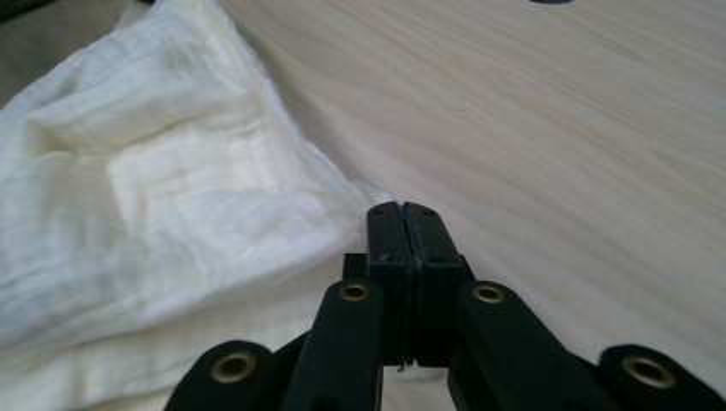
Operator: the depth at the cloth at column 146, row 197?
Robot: Around 7in.
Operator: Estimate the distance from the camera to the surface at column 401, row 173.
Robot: It's about 7in away.
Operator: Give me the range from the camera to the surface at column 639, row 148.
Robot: Depth: 7in.
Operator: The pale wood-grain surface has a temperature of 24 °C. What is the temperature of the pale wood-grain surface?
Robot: 24 °C
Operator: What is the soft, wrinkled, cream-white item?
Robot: A piece of cloth
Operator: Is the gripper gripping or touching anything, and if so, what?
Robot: The closed gripper's tips appear to be at the edge of the white fabric, but nothing is clearly held between them.
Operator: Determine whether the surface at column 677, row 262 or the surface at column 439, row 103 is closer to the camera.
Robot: The surface at column 677, row 262 is closer.
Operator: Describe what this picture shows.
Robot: A black robotic gripper with closed jaws is above a pale wood-grain surface, with a crumpled cream-white cloth on the left.
